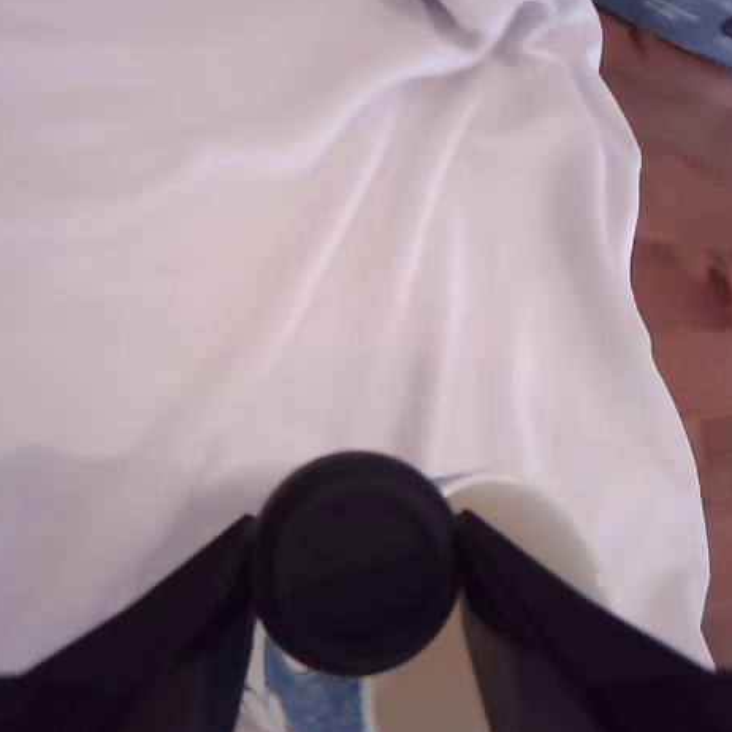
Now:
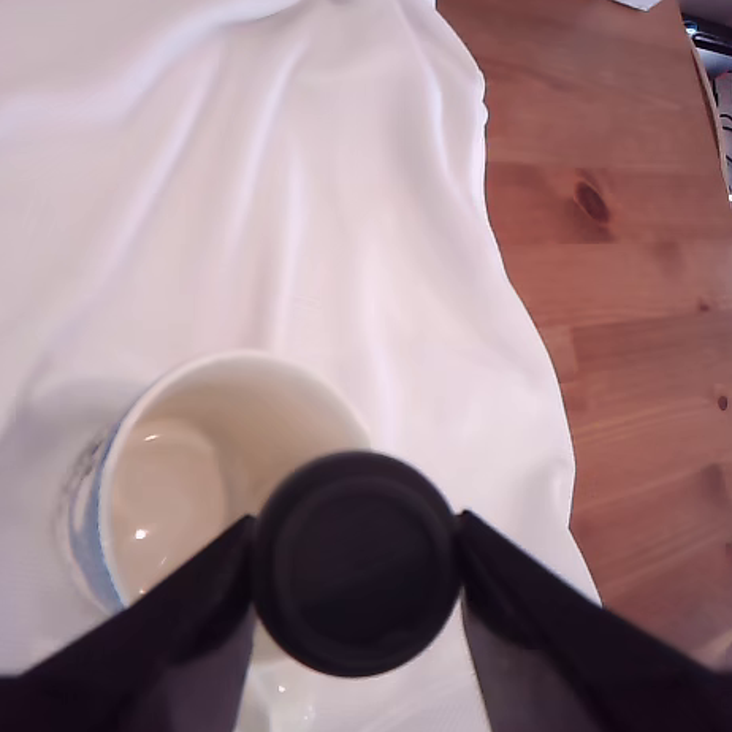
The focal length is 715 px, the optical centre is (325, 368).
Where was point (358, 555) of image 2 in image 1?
moved
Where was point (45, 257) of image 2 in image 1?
[226, 323]
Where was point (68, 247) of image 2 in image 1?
[249, 314]
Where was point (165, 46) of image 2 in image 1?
[349, 101]
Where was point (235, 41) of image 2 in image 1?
[413, 100]
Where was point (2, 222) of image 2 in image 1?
[188, 283]
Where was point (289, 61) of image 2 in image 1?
[461, 123]
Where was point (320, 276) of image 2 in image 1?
[480, 355]
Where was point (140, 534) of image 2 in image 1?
hidden
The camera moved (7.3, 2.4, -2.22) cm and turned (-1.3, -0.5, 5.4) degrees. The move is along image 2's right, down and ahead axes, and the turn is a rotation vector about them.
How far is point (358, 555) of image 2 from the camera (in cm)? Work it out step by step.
Match in image 1: it moved, so can't triangulate
Depth ≈ 10.7 cm
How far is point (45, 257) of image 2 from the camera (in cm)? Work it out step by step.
Match in image 1: (226, 323)
Lens distortion: small
With the camera's turn undone = (226, 323) rotated by (1.3, 0.5, -5.4) degrees = (228, 316)
Disparity in x = 228 - 45 = 183 px
Pixels from centre = 228 - 325 = -97 px
Depth = (focal length · move right - pixels from centre · move ahead) / disparity = (715 · 7.3 - (-97) · (-2.22)) / 183 = (5219.5 - 215.34) / 183 = 5004.16 / 183 = 27.3 cm
